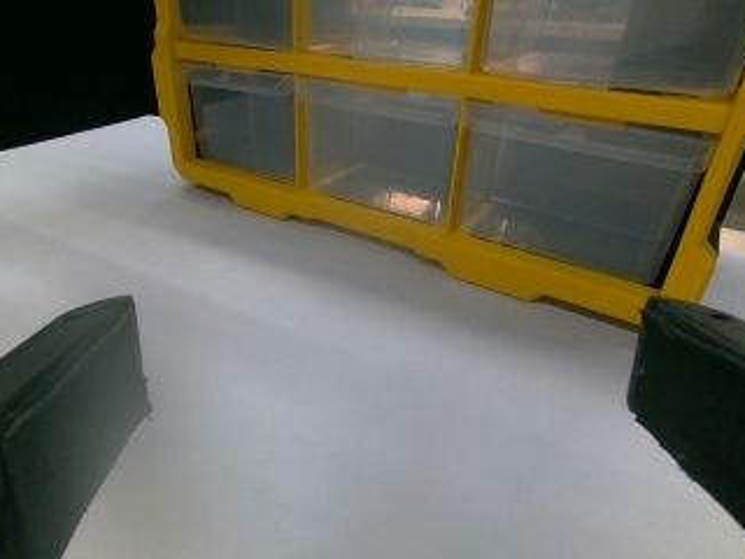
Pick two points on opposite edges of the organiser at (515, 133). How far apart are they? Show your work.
True size ≈ 38.5 cm
Opposite edges: (175, 161), (743, 161)
Size in the image = 743 − 175 = 568 px
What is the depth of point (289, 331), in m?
0.273
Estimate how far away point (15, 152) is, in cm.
53.1
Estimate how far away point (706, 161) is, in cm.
22.3
